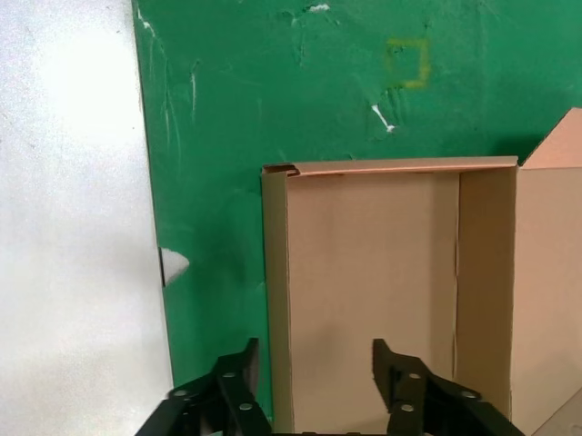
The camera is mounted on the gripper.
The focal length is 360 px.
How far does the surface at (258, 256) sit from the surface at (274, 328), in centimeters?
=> roughly 5.0 cm
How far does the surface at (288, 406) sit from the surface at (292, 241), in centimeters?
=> roughly 11.1 cm
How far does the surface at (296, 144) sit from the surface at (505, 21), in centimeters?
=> roughly 21.9 cm
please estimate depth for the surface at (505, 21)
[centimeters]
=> roughly 29.9 cm
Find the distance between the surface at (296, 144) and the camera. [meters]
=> roughly 0.248 m
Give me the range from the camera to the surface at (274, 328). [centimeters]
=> roughly 24.5 cm
